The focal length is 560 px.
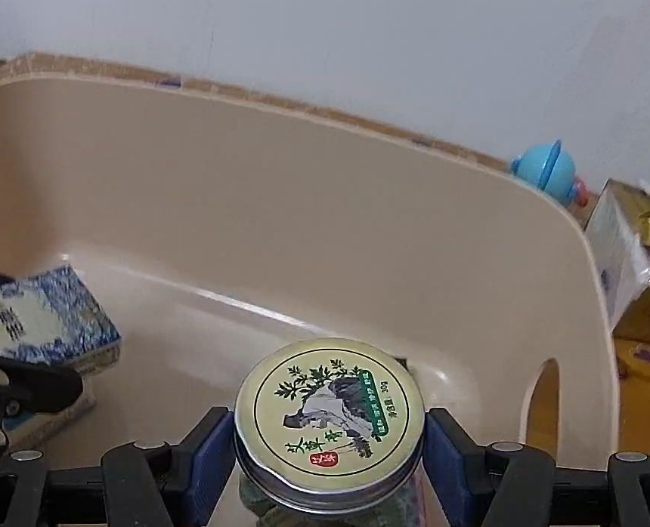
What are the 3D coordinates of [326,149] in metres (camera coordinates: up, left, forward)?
(0.050, 0.000, 0.243)

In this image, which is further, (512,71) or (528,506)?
(512,71)

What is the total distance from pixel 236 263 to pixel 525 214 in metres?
0.149

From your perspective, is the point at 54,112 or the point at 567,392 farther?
the point at 54,112

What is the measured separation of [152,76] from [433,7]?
0.287m

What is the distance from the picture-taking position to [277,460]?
125 mm

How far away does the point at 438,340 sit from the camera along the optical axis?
276 mm

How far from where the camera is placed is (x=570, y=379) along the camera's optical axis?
0.572 feet

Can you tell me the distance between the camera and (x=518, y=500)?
0.076 meters

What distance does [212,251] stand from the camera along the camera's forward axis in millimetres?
295

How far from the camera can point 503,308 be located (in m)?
0.242

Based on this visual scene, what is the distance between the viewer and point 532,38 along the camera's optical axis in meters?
0.415

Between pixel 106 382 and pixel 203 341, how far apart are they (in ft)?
0.183

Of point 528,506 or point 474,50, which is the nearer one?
point 528,506

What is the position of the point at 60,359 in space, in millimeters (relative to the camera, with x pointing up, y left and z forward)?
(-32, 92, 179)

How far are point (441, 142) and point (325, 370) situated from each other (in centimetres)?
39.0

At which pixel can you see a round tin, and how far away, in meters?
[329, 426], 0.132 meters

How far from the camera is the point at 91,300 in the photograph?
202 mm
